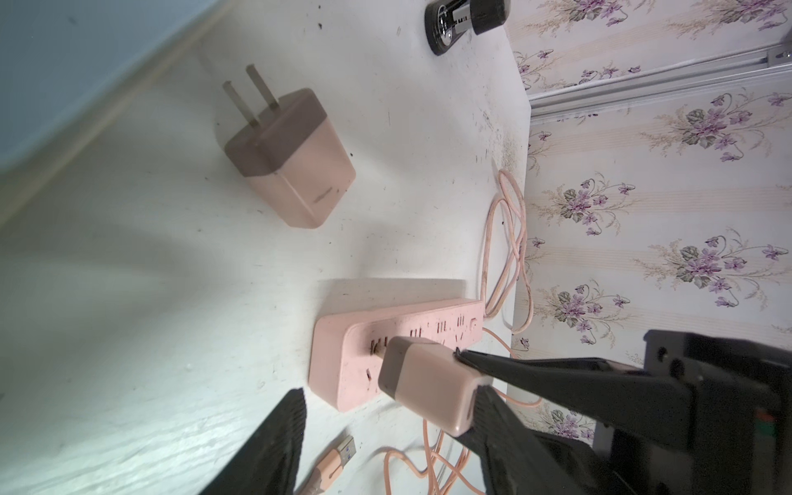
### How deep is the black cylinder seen at (467, 21) relative to the fingertips, in the gripper's pointing direction (centimetres)? Number only.
22.0

### How deep is the pink power strip seen at (356, 351) relative to the fingertips, in the gripper's pointing direction (centimetres)? Number only.
4.8

### How deep is the pink charger adapter seen at (424, 386) relative to the fingertips, in the gripper's pointing direction (centimetres)? Number only.
2.3

### How deep is the loose USB plug seen at (338, 454) relative to the fingertips, in the gripper's pointing direction (centimetres)? Number only.
3.8

### Move the jaws to point at the loose USB plug seen at (338, 454): how far each way (centimetres)?
3.3 to the left and 10.2 down

### I'd like to know the vertical offset, gripper frame, from my fingers' line to the black cylinder seen at (467, 21). (Unit: centimetres)
13.8 up

### Sideways, where's the pink charger adapter seen at (424, 386) compared to the fingertips (centimetres)?
1.5 to the right

